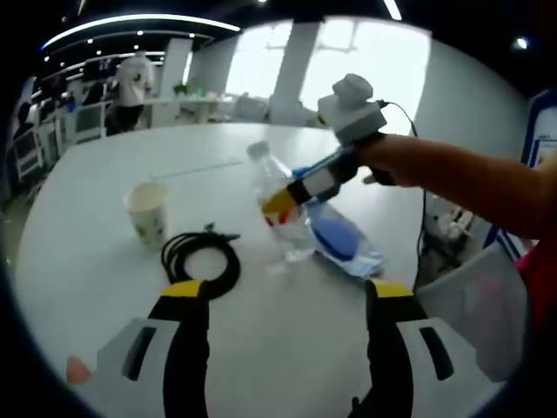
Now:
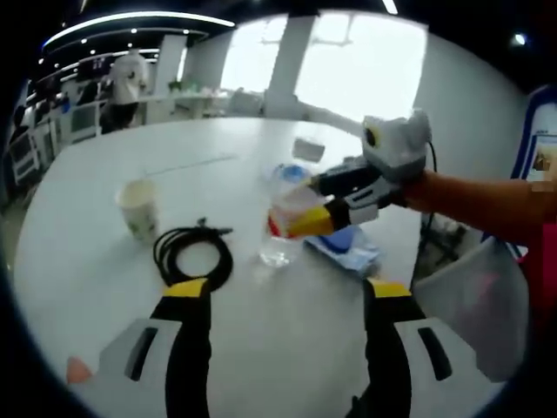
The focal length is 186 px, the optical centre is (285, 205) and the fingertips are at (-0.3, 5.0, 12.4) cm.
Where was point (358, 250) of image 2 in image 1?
[362, 257]
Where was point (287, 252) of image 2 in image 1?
[294, 260]
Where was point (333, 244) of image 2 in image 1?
[338, 251]
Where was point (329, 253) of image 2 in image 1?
[334, 260]
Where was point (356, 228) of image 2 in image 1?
[361, 236]
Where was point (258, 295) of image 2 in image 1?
[265, 300]
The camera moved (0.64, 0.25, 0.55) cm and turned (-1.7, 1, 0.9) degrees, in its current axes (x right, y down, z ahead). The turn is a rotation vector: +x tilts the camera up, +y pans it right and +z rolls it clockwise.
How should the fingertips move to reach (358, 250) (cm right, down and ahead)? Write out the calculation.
In image 1: (362, 257)
Lens distortion: small
With the camera's turn undone = (362, 257) rotated by (1.7, -1, -0.9) degrees = (358, 250)
Shift in x = 358 - 358 = 0 px, too small to triangulate
Estimated depth ≈ 30.1 cm
Right of the camera ≈ 12.7 cm
Down from the camera ≈ 7.9 cm
Offset = (right, down, depth) - fingertips = (12.7, 7.9, 30.1) - (-0.3, 5.0, 12.4) = (13.0, 2.9, 17.7) cm
Between the fingers? no
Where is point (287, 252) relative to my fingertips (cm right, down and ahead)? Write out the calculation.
In image 1: (294, 260)
Lens distortion: small
With the camera's turn undone = (294, 260) rotated by (1.7, -1, -0.9) degrees = (291, 254)
Shift in x = 291 - 287 = 4 px, too small to triangulate
Estimated depth ≈ 23.0 cm
Right of the camera ≈ 0.2 cm
Down from the camera ≈ 6.1 cm
Offset = (right, down, depth) - fingertips = (0.2, 6.1, 23.0) - (-0.3, 5.0, 12.4) = (0.5, 1.1, 10.6) cm
Between the fingers? no
